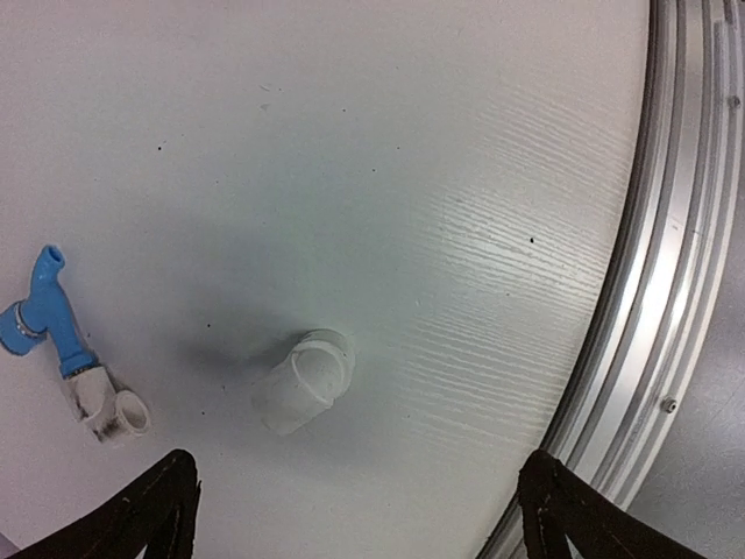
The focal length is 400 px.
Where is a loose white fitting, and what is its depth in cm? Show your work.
Location: (305, 380)
Edge pixels: (284, 360), (331, 407)
Size in pixels = sqrt((331 - 284)^2 + (407 - 360)^2) = 66 px
Physical size: about 3.3 cm
Distance = focal length * physical size / size in pixels = 400 * 3.3 / 66 = 20.0 cm
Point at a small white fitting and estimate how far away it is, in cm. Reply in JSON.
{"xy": [108, 410], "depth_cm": 21.4}
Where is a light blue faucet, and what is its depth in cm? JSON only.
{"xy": [47, 316], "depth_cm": 22.2}
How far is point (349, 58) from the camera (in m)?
0.227
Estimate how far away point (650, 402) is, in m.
0.215
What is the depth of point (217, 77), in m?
0.232
